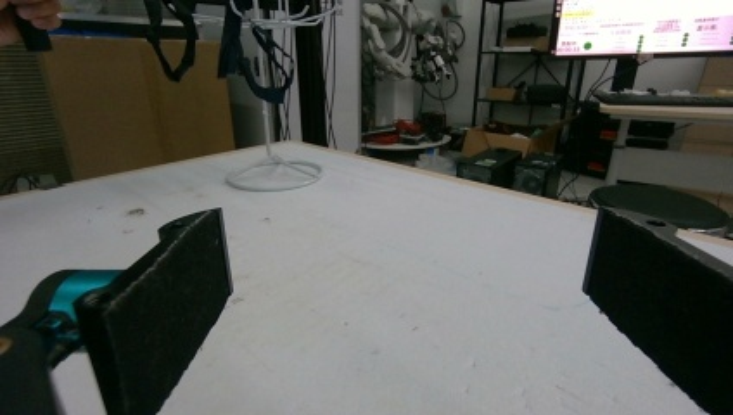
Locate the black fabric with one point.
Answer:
(256,52)

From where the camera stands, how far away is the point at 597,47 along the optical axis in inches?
57.20

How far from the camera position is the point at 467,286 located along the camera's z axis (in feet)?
0.929

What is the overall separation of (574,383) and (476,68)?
10.948 ft

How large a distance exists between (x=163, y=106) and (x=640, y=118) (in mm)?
1909

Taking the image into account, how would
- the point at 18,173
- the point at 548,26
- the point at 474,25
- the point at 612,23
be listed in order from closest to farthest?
the point at 612,23
the point at 18,173
the point at 548,26
the point at 474,25

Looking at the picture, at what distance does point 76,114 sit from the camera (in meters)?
1.555

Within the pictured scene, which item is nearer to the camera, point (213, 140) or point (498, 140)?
point (213, 140)

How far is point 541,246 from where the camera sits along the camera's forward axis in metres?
0.340

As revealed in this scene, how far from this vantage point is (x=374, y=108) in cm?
318.2

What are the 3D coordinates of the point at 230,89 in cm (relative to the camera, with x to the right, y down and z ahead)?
(-82.3, -71.2, 226.9)

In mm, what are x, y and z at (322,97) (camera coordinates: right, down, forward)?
(-170, -419, 1448)

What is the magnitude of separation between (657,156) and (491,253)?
1670 mm

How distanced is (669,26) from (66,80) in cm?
230.1

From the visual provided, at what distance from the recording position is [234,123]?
2.344 metres

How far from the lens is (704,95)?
1.282m

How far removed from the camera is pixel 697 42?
4.321ft

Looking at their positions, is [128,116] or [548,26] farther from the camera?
[548,26]
